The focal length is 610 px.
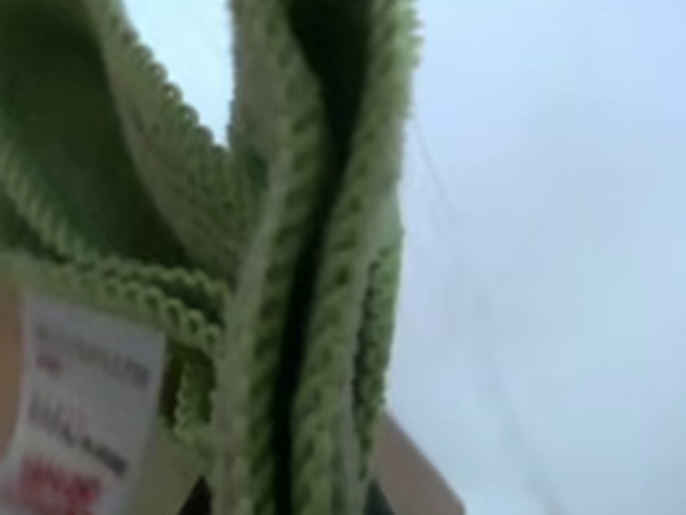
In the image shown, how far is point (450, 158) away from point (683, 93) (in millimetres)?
137

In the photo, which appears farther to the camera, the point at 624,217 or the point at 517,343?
the point at 517,343

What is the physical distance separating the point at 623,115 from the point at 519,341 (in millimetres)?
284

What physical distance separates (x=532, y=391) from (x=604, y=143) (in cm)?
37.0

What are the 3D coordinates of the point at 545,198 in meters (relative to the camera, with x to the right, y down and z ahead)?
(0.139, -0.042, 0.439)

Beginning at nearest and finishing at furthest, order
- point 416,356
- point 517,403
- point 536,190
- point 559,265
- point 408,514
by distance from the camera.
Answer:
point 536,190, point 559,265, point 416,356, point 517,403, point 408,514

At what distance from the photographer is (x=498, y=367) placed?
652 mm

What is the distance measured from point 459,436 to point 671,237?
46.6 centimetres

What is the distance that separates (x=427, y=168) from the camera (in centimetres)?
43.1

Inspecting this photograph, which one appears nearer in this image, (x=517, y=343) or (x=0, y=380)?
(x=0, y=380)

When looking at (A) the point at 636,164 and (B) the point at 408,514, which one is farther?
(B) the point at 408,514

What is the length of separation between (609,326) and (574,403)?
6.57 inches

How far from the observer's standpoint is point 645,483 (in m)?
0.857

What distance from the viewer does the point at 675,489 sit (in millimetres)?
856

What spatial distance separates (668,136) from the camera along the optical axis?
378 millimetres

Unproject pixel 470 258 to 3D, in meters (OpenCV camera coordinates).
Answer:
(0.101, 0.000, 0.507)

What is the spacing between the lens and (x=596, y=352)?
60.0 cm

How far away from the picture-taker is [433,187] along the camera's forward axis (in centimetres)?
44.6

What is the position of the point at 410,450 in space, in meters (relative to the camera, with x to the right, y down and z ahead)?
(0.088, 0.259, 0.847)

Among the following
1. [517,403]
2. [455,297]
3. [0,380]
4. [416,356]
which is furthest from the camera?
[517,403]

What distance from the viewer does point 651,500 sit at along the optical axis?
2.984 ft

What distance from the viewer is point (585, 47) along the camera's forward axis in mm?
337

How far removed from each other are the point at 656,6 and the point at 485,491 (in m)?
0.856
